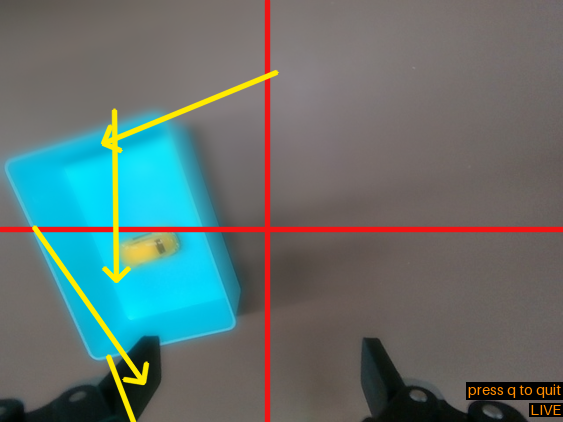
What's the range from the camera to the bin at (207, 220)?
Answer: Approximately 50.3 cm
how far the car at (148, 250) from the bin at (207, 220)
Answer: Approximately 12.2 cm
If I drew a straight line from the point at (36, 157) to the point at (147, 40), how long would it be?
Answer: Approximately 23.5 cm
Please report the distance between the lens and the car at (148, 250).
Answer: Approximately 54.5 cm
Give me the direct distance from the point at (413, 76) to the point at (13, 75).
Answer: Approximately 62.1 cm
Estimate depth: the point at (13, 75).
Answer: Approximately 53.4 cm
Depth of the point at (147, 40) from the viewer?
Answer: Approximately 51.2 cm
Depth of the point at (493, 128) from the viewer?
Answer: Approximately 51.7 cm
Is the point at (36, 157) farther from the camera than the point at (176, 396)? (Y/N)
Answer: N
